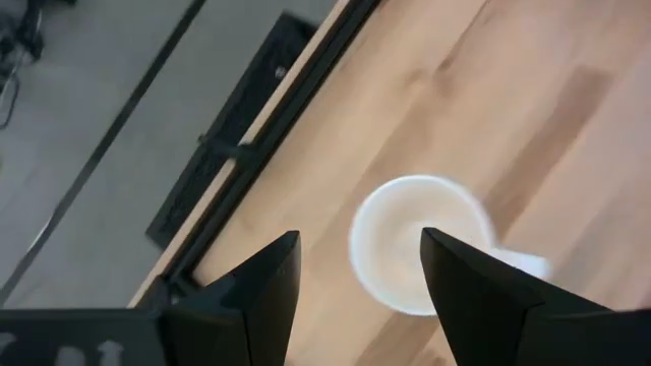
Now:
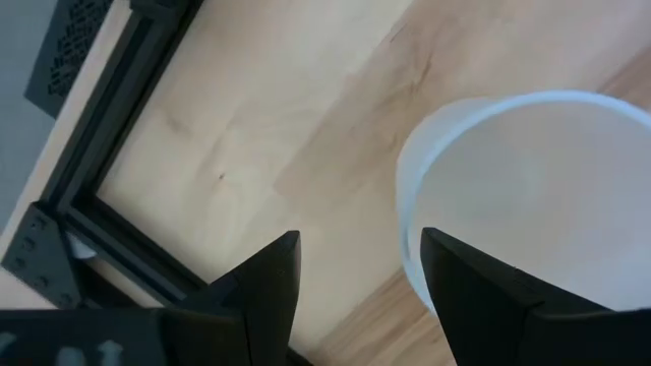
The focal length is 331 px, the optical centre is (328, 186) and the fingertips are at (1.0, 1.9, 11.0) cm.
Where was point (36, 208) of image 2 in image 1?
[159, 278]
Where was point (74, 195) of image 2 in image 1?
[180, 271]
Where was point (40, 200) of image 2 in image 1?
[162, 273]
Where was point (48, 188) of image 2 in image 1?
[167, 267]
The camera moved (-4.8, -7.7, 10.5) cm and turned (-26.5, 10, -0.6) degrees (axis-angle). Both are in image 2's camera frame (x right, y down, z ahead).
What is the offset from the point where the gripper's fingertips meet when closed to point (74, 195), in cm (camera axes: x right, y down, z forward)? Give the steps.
Same point in image 1: (180, 271)
Lens distortion: small
Corrected for the turn = (180, 271) rotated by (26.5, -10, 0.6) degrees = (105, 113)
Shift in y = 113 - 195 = -82 px
Pixels from centre = 113 - 186 = -73 px
Depth = (focal length × move down - pixels from centre × move ahead) / shift = (331 × (-7.7) - (-73) × 10.5) / (-82) = (-2548.7 - (-766.5)) / (-82) = -1782.2 / (-82) = 21.7 cm
Right of the camera ≈ -16.9 cm
Down from the camera ≈ 0.6 cm
Offset = (right, down, depth) - fingertips = (-16.9, 0.6, 21.7) - (1.0, 1.9, 11.0) = (-17.9, -1.3, 10.7) cm
Is that point where the fingertips would close? no
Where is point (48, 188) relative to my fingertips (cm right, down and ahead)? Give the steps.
Same point in image 1: (167, 267)
Lens distortion: small
Corrected for the turn = (167, 267) rotated by (26.5, -10, 0.6) degrees = (88, 109)
Shift in y = 109 - 188 = -79 px
Pixels from centre = 109 - 186 = -77 px
Depth = (focal length × move down - pixels from centre × move ahead) / shift = (331 × (-7.7) - (-77) × 10.5) / (-79) = (-2548.7 - (-808.5)) / (-79) = -1740.2 / (-79) = 22.0 cm
Right of the camera ≈ -18.9 cm
Down from the camera ≈ 0.2 cm
Offset = (right, down, depth) - fingertips = (-18.9, 0.2, 22.0) - (1.0, 1.9, 11.0) = (-19.9, -1.7, 11.0) cm
Is that point where the fingertips would close? no
